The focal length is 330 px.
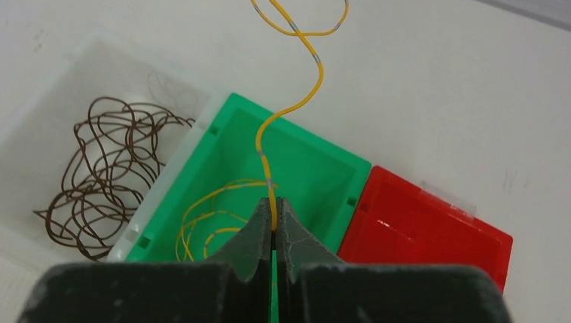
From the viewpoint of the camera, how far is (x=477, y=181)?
0.348m

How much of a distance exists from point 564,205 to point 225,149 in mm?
367

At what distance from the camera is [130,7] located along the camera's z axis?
34.8cm

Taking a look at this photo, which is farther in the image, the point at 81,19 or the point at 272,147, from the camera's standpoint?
the point at 81,19

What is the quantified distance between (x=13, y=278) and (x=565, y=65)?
0.638m

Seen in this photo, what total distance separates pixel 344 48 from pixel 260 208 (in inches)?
11.81

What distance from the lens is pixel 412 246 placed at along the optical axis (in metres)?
0.308

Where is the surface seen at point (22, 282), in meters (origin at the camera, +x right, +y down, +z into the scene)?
(-0.210, 0.097, 0.250)

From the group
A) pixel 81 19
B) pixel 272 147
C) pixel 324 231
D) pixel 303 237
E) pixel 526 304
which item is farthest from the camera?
pixel 81 19

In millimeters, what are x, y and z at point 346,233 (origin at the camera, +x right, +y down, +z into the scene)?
(42, 50, 225)

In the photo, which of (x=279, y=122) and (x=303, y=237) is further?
(x=279, y=122)

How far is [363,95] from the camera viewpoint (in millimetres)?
359

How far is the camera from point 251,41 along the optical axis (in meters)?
0.359

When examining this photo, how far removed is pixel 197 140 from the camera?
23.1 cm

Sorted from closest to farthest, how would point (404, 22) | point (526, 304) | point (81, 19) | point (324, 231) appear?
point (324, 231)
point (526, 304)
point (81, 19)
point (404, 22)

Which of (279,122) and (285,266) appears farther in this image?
(279,122)

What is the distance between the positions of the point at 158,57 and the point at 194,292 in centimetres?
25.5

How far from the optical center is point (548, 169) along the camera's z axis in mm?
368

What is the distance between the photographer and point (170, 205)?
8.36 inches

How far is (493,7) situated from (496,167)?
232mm

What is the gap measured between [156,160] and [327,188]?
0.510ft

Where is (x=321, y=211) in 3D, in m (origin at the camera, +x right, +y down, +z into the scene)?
(0.030, 0.042, 0.277)

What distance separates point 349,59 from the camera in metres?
0.372
